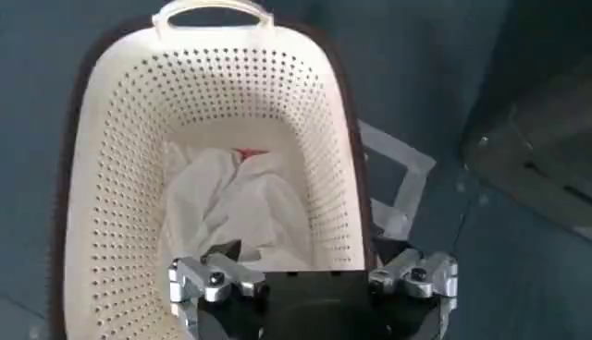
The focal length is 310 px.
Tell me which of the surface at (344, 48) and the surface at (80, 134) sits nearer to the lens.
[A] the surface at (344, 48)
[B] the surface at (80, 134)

B

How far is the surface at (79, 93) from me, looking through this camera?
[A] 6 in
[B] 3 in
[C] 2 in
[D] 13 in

D

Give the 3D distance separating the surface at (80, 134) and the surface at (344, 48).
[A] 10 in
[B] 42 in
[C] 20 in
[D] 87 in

C

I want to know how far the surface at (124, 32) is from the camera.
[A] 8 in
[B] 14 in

B

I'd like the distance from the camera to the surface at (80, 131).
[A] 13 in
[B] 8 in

A

